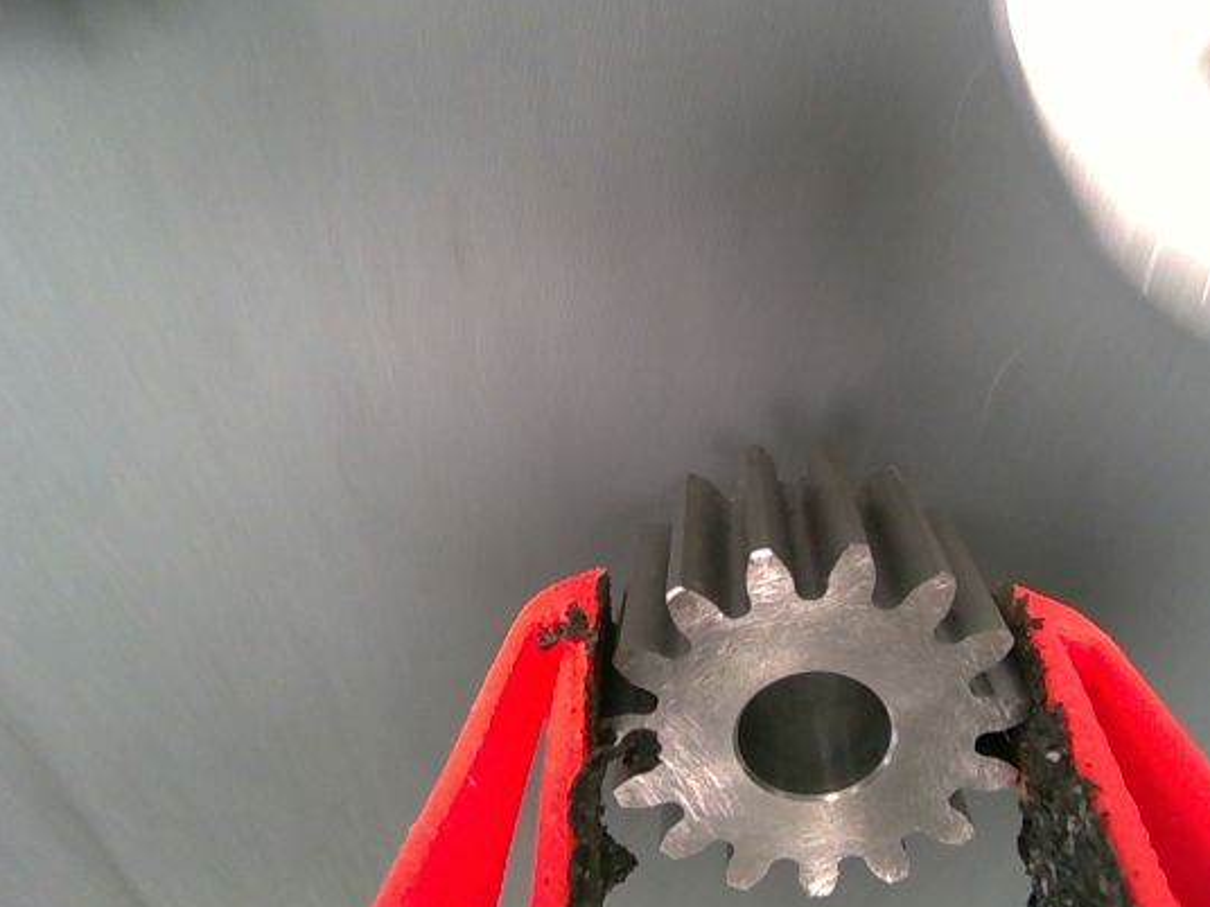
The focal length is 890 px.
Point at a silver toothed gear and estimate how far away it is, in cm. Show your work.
Pixel: (816, 637)
Edges: (618, 650), (1024, 710)
Apparent size = √((1024 − 618)² + (710 − 650)²) = 410 px
True size ≈ 3.7 cm
Depth = focal length × true size ÷ apparent size = 890 × 3.7 ÷ 410 = 8.0 cm
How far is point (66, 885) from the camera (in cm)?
15.7
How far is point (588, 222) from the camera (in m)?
0.121
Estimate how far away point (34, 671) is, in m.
0.142
